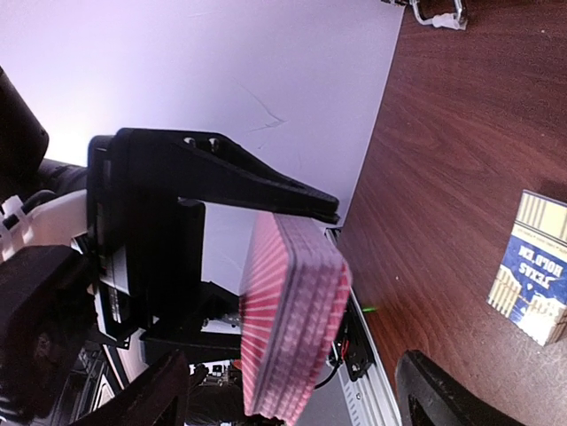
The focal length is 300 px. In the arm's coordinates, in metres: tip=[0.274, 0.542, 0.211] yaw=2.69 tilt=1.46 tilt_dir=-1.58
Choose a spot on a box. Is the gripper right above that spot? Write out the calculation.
Box: at (528, 293)
Where the gripper would land: (292, 372)
Error right in the image ≈ -0.011 m, after correcting for the viewing angle (in raw pixels, the point is right of the landing spot)
Error up in the image ≈ 0.038 m
Image right, in the arm's axes = (cos(yaw), sin(yaw)) = (cos(2.69), sin(2.69)) = (-0.900, 0.436)
Image up, in the arm's axes = (-sin(yaw), cos(yaw)) = (-0.436, -0.900)
Move = error right × image right + error up × image up = -0.011 × (-0.900, 0.436) + 0.038 × (-0.436, -0.900) = (-0.007, -0.039) m
Goal = tip + move = (0.274, 0.542) + (-0.007, -0.039) = (0.267, 0.503) m
Distance to move = √((-0.007)² + (-0.039)²) = 0.040 m
Lined up (within 0.02 m)? 0.040 ≥ 0.02, so no
